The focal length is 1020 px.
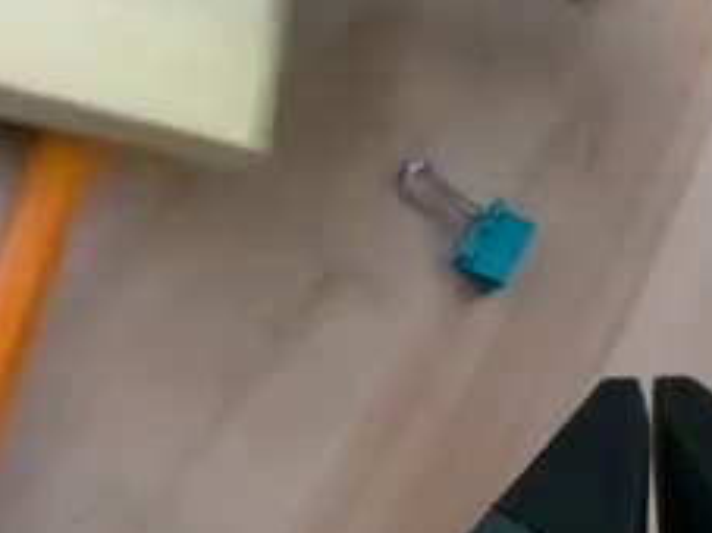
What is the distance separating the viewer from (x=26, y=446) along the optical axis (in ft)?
0.435

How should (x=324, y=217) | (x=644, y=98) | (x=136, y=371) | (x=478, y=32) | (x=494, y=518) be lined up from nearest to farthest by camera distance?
1. (x=494, y=518)
2. (x=136, y=371)
3. (x=324, y=217)
4. (x=478, y=32)
5. (x=644, y=98)

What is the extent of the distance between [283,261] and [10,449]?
4.6 cm

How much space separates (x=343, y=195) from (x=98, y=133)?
4.2cm

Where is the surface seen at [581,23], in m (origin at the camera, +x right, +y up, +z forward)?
(0.048, 0.052, 0.210)

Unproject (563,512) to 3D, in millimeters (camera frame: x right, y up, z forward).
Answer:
(15, -18, 72)

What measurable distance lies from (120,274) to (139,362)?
0.012 metres

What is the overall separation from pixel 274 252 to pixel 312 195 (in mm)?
12

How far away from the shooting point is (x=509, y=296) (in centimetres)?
17.8

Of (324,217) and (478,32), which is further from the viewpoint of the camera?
(478,32)

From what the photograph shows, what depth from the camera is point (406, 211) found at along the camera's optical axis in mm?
172

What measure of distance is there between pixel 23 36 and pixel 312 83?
0.163ft

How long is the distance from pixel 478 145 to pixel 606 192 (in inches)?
1.26

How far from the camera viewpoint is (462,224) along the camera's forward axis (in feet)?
0.581

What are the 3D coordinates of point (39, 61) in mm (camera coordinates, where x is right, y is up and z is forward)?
(-37, 25, 132)

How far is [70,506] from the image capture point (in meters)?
0.133

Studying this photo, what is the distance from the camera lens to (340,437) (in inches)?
6.05

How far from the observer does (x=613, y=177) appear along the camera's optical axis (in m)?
0.202

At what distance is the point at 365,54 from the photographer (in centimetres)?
17.8

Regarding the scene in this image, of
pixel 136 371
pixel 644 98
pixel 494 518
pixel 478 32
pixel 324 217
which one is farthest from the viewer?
pixel 644 98

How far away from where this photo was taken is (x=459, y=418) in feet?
0.543

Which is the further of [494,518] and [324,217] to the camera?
[324,217]
